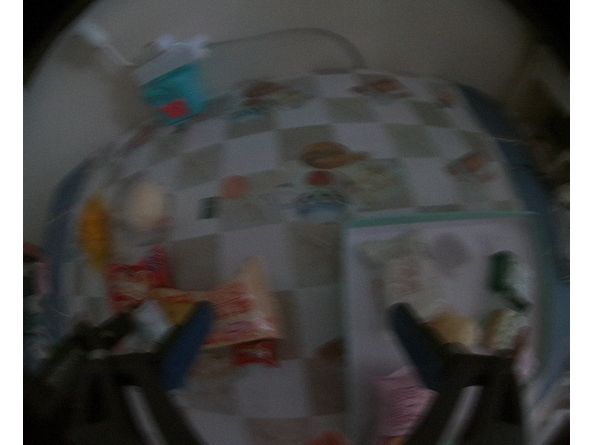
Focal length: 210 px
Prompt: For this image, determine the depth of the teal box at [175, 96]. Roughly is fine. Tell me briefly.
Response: The depth is 21 centimetres.

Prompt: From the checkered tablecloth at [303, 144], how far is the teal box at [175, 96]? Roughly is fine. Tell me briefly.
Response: About 21 centimetres, straight-line.

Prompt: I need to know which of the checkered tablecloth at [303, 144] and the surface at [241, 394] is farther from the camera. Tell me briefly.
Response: The checkered tablecloth at [303, 144] is further away.

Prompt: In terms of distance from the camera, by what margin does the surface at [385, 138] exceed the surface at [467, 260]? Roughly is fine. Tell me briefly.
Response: Around 5 centimetres, I think.

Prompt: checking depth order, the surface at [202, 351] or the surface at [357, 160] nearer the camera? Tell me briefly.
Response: The surface at [202, 351], by the look of it.

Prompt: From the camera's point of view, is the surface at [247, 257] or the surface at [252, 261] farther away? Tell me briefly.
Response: The surface at [247, 257].

